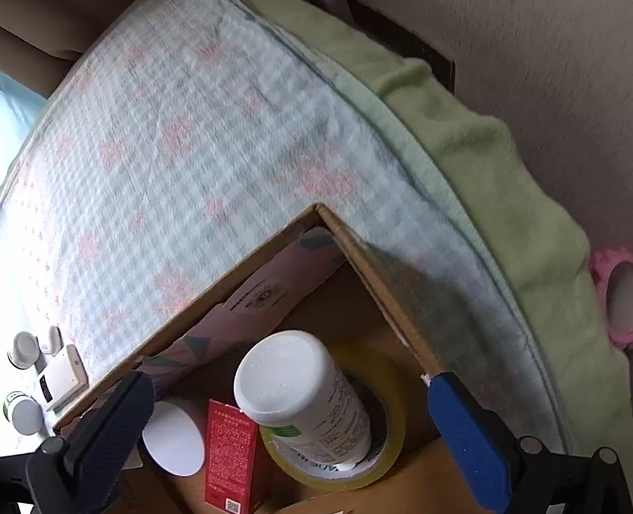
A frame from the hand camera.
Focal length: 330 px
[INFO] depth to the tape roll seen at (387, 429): 170 millimetres
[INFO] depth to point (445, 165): 215 millimetres
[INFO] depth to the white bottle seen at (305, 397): 127 millimetres
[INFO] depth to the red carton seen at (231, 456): 197 millimetres
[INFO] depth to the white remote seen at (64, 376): 309 millimetres
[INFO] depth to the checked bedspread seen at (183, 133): 290 millimetres
